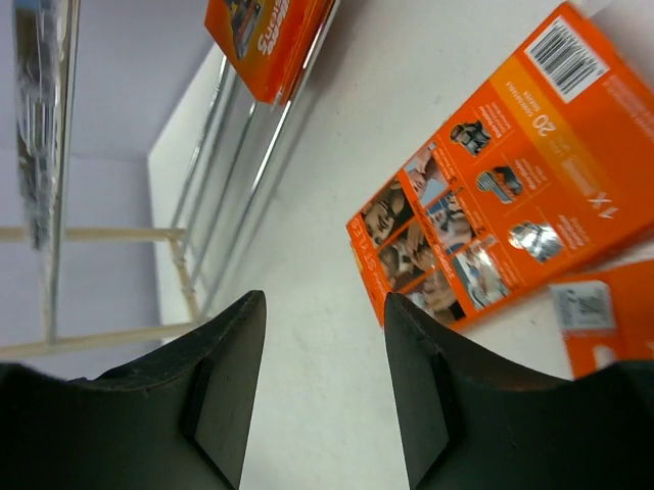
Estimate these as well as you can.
> I need to know if pixel (x=510, y=143) is closer than 0.13 m to the camera.
no
> Estimate the camera's range to pixel (x=530, y=197).
0.181 m
> Estimate the extra distance from the camera to pixel (x=356, y=266) compared with pixel (x=642, y=225).
0.168 m
